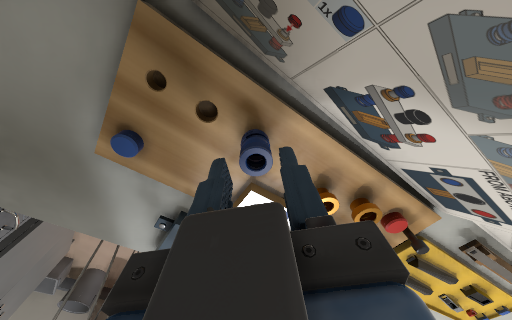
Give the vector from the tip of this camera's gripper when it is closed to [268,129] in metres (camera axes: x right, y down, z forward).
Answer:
(0.014, -0.037, 0.037)

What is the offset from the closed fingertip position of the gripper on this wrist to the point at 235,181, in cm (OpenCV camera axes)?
(-2.4, 2.0, 7.1)

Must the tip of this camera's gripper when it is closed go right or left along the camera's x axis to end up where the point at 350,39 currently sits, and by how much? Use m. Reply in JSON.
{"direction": "right", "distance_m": 0.056}

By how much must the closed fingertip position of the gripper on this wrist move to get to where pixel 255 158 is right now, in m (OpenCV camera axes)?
(0.001, -0.007, 0.034)

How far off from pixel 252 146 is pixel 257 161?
0.028m

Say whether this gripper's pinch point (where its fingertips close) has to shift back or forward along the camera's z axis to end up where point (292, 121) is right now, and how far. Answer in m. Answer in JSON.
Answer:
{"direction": "forward", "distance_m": 0.033}

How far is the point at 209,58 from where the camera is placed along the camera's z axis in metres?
0.161

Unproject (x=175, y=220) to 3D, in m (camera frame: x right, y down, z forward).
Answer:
(-0.118, 0.089, 0.278)

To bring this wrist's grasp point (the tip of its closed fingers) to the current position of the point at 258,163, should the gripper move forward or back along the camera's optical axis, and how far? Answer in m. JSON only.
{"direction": "forward", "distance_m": 0.027}

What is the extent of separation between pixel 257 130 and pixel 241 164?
0.146 ft

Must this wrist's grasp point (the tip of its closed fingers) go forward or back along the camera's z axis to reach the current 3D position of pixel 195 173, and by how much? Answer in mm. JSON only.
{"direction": "forward", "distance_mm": 63}

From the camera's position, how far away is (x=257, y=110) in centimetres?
18.5

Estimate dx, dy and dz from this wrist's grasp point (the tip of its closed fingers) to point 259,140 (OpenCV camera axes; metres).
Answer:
(0.004, -0.023, 0.015)

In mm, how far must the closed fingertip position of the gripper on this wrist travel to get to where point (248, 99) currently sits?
67

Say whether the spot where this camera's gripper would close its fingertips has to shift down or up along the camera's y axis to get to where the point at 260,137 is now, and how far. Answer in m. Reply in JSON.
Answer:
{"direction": "up", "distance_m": 0.027}

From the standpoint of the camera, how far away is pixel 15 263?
861 mm

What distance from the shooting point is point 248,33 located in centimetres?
15.1

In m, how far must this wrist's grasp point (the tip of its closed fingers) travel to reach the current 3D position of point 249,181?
0.074

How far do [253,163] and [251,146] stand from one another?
0.081ft

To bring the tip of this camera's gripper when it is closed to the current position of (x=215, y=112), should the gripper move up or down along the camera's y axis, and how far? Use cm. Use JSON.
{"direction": "up", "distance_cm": 5.6}
